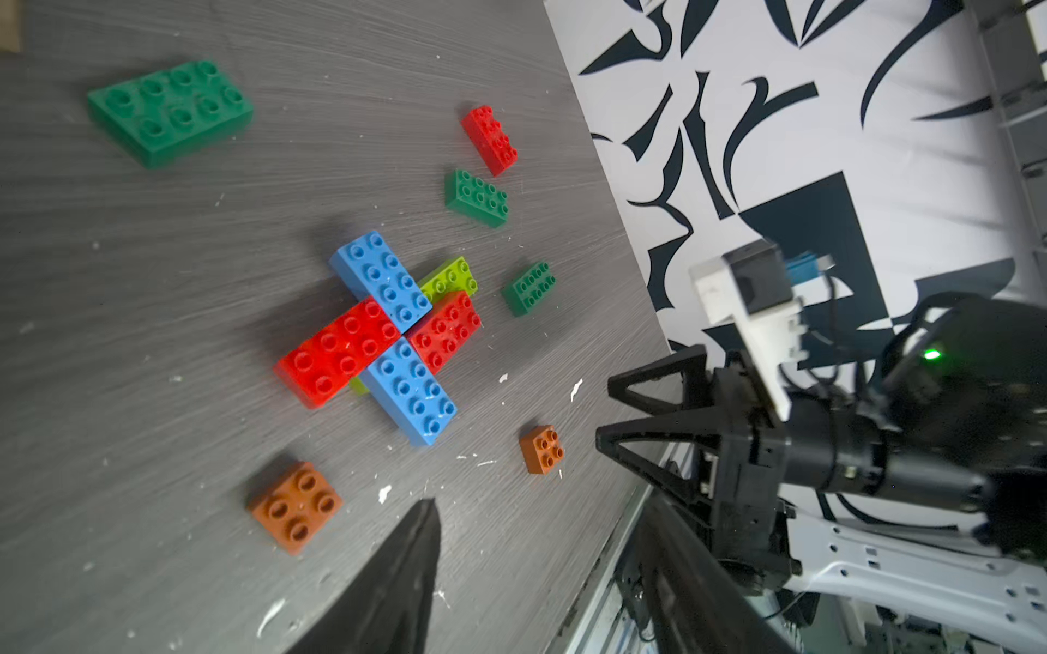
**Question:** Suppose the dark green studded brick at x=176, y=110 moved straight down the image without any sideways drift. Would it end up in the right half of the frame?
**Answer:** no

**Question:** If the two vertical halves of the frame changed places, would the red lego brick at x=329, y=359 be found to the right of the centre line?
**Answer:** yes

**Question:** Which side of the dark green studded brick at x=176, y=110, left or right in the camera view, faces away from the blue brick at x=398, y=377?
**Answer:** left

